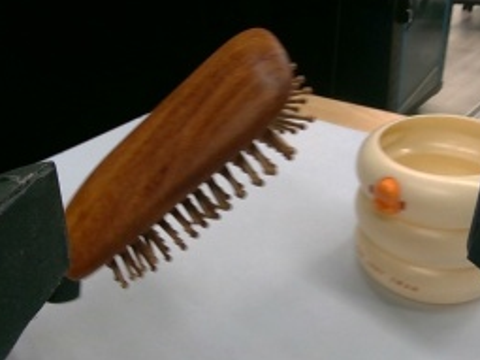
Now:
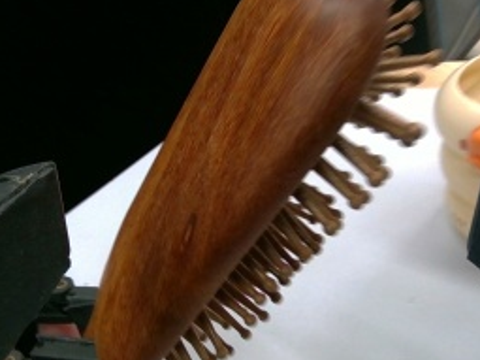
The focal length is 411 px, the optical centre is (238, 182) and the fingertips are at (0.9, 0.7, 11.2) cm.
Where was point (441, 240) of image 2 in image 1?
[344, 266]
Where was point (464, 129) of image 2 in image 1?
[374, 176]
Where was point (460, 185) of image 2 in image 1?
[366, 223]
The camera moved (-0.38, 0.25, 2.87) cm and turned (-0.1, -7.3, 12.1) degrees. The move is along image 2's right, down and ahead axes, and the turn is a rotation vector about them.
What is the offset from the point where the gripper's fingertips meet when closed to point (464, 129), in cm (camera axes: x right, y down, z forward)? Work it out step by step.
Same point in image 1: (374, 176)
Lens distortion: small
With the camera's turn undone = (374, 176) rotated by (0.1, 7.3, -12.1) degrees = (430, 139)
Parallax in x = 430 - 464 = -34 px
Pixels from centre = 430 - 238 = 192 px
Depth = (focal length * move right - pixels from centre * move ahead) / parallax = (411 * (-0.38) - 192 * 2.87) / (-34) = (-156.18 - 551.04) / (-34) = -707.22 / (-34) = 20.8 cm
Right of the camera = (x - centre x) * depth / focal length = (464 - 238) * 20.8 / 411 = 11.4 cm
Down from the camera = (y - centre y) * depth / focal length = (129 - 182) * 20.8 / 411 = -2.7 cm
Offset = (right, down, depth) - fingertips = (11.4, -2.7, 20.8) - (0.9, 0.7, 11.2) = (10.5, -3.4, 9.6) cm
If I closed now, would that point be between the fingertips? no
